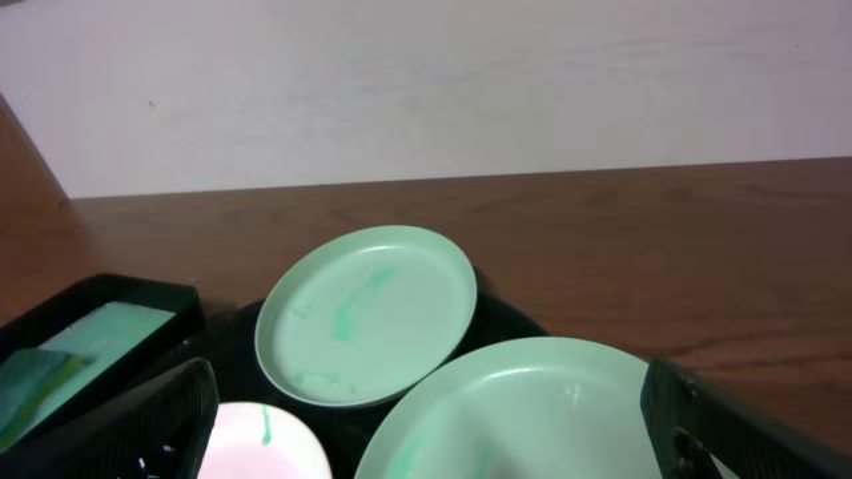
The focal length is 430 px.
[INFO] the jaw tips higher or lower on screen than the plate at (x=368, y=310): lower
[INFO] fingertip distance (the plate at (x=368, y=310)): 27.6 cm
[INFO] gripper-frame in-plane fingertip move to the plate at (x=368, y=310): 4.7 cm left / 13.6 cm down
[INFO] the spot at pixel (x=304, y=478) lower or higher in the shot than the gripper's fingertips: lower
